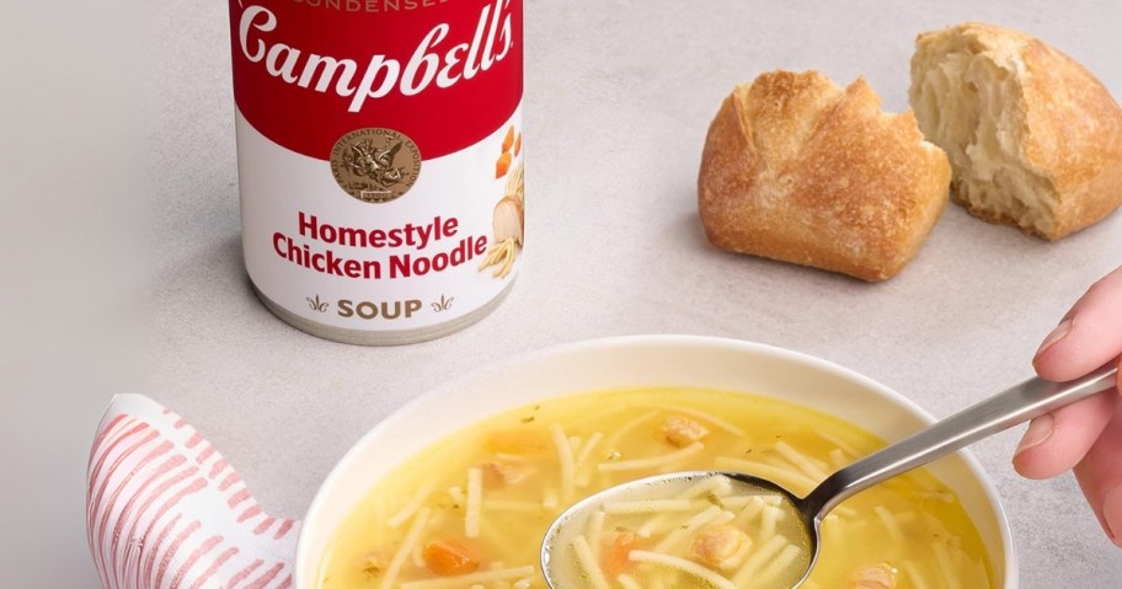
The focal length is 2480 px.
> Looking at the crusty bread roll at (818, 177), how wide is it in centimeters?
6.1 centimetres.
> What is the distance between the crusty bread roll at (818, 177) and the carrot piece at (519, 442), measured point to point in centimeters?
13.0 centimetres.
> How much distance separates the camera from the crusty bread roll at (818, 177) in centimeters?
61.5 centimetres.
